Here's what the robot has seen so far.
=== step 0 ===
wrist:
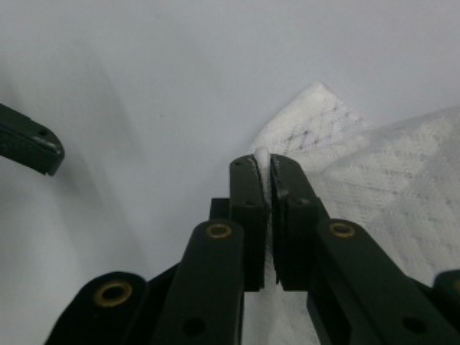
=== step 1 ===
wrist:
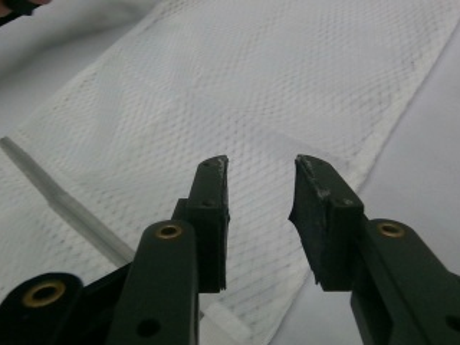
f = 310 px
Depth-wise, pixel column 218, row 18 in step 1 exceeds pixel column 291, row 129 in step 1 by 0.106 meters.
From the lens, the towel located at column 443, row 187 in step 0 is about 0.125 meters away.
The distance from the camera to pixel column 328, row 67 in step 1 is 0.245 meters.
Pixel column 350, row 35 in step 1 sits 0.260 meters from the camera.
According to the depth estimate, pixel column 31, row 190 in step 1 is 0.251 meters from the camera.
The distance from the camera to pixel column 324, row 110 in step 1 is 0.221 meters.
